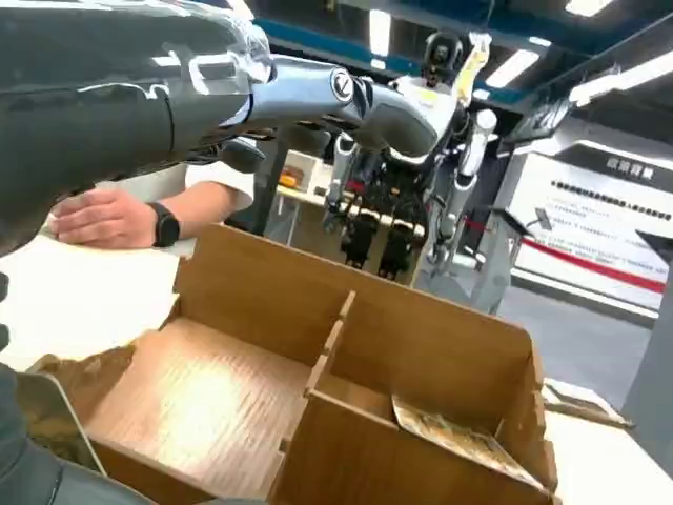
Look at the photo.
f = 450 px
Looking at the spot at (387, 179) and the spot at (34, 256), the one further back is the spot at (387, 179).
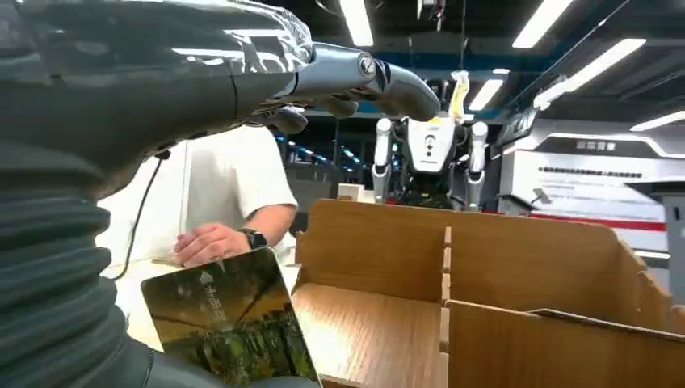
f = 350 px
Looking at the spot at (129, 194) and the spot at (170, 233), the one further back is the spot at (170, 233).
